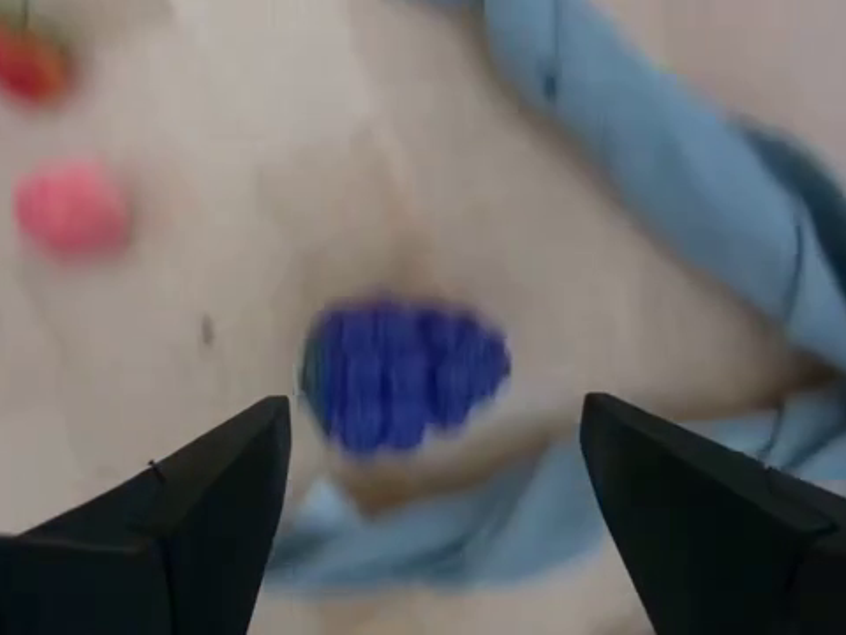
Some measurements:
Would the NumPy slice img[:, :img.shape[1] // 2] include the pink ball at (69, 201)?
Yes.
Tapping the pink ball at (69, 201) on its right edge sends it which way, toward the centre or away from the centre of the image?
Away from the centre.
